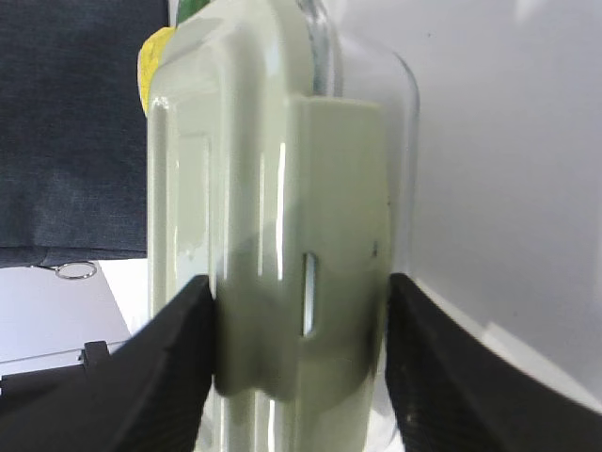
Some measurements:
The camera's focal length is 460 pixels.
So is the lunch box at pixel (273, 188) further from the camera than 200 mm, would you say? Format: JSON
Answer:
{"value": false}
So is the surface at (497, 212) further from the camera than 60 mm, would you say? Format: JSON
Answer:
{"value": true}
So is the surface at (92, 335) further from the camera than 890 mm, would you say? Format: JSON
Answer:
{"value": true}
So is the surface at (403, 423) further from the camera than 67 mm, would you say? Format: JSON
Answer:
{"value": true}
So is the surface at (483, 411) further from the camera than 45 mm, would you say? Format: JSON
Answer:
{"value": true}
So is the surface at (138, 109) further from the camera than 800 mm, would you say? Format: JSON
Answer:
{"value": false}
